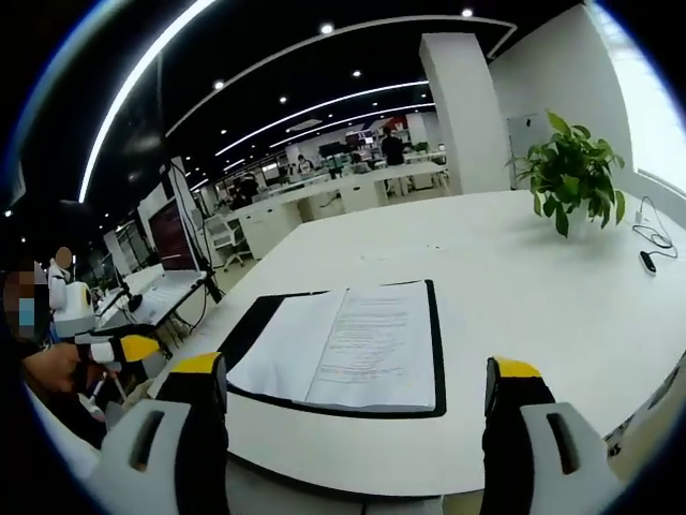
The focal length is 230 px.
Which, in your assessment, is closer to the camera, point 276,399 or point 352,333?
point 276,399

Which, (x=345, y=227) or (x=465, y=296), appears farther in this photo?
(x=345, y=227)

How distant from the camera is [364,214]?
1.14 metres

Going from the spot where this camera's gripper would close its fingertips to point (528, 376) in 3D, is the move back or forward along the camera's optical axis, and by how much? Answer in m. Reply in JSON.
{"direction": "back", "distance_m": 0.058}

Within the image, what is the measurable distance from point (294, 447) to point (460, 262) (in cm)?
53.1

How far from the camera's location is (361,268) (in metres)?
0.64

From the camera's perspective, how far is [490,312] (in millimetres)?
353

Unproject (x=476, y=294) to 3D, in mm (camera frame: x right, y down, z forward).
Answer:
(254, 64, 409)

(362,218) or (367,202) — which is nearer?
(362,218)

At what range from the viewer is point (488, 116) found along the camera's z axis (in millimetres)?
1958

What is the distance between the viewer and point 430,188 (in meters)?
4.67

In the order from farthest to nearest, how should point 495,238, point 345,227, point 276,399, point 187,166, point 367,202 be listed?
point 187,166 → point 367,202 → point 345,227 → point 495,238 → point 276,399

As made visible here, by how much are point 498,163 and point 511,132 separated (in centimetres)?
90.9

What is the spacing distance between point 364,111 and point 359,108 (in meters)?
0.16

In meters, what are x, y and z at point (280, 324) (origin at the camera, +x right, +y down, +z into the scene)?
(-0.164, 0.141, 0.490)

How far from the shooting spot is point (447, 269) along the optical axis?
515 mm

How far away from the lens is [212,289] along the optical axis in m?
0.74

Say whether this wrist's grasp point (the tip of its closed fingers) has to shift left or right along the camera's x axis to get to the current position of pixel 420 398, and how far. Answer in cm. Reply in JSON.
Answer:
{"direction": "right", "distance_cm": 8.6}

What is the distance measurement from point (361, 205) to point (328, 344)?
2.27 metres

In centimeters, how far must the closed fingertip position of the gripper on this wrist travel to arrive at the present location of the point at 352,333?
28.5

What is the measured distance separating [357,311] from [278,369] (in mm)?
195

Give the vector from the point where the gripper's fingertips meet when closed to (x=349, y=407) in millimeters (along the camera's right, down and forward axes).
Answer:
(-6, 135, 141)

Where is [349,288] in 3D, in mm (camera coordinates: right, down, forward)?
(-4, 62, 562)

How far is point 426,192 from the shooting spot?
173.04 inches

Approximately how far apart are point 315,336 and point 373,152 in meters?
5.13

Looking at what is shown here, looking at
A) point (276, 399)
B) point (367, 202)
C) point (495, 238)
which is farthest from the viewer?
point (367, 202)

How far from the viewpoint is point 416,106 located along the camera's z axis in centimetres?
518.7
